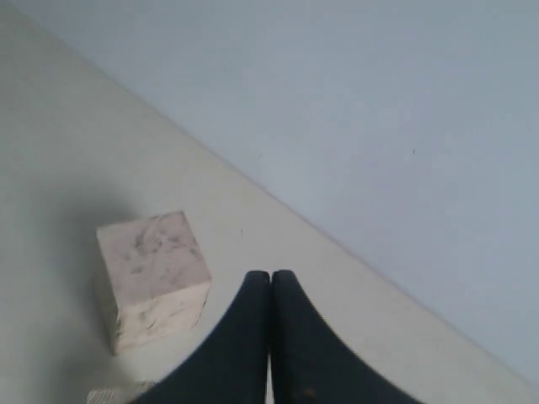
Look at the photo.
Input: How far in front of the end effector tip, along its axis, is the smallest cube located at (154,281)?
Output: 0.188m
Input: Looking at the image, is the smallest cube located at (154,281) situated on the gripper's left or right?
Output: left
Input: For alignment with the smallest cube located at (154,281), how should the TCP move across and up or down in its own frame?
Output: 0.089m to the left, then 0.116m down
